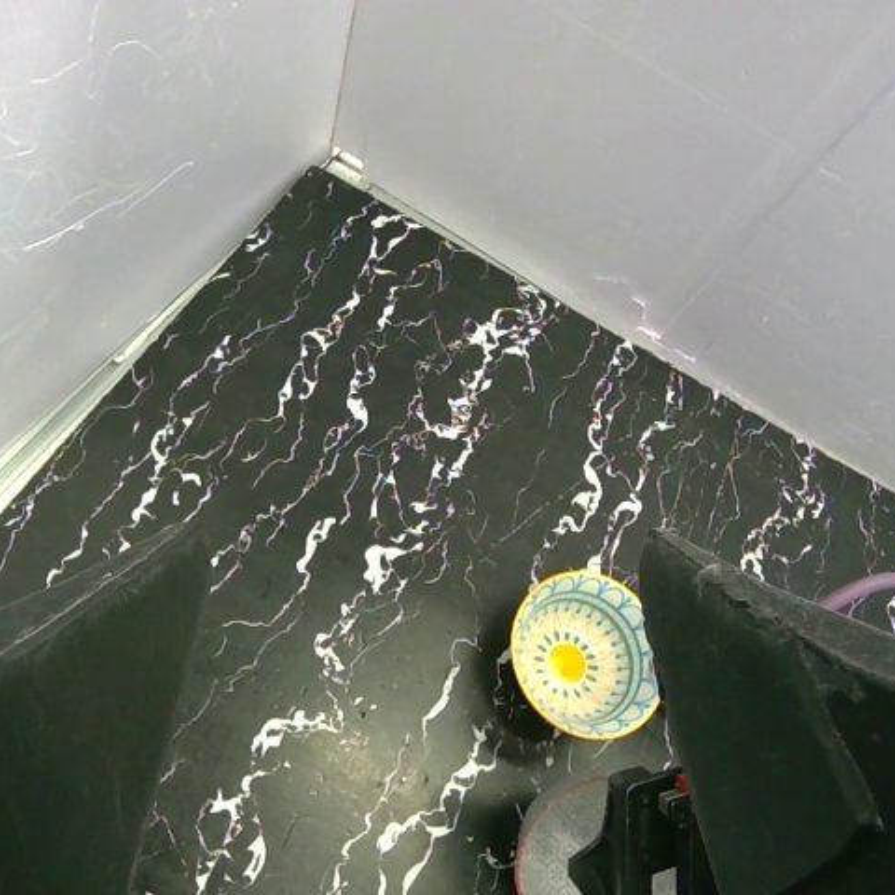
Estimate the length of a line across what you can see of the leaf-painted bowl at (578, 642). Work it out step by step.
Physical size ≈ 12.4 cm
Edges: (564, 572), (598, 739)
Size in the image = √((598 - 564)² + (739 - 572)²) = 170 px
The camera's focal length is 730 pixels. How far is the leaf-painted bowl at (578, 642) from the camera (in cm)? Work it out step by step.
Depth = focal length × physical size / size in the image = 730 × 12.4 / 170 = 53.2 cm
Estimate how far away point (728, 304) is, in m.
0.70
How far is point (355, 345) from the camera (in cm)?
66.7
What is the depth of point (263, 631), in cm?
53.4
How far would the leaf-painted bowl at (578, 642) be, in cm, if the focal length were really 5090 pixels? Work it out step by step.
Depth = focal length × physical size / size in the image = 5090 × 12.4 / 170 = 371.3 cm
